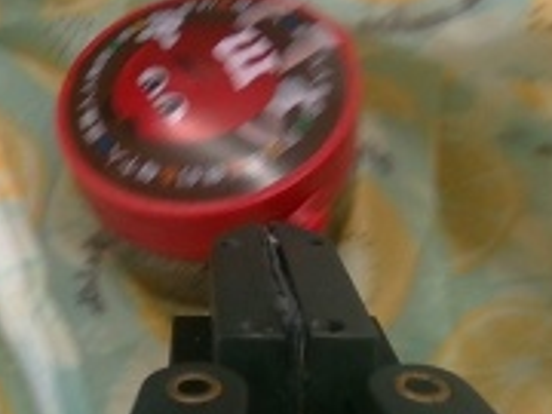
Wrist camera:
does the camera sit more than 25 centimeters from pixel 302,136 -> no
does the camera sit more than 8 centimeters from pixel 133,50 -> yes
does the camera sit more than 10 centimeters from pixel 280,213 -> yes
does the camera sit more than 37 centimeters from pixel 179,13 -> no
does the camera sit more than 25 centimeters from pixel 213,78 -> no
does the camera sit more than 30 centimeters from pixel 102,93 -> no
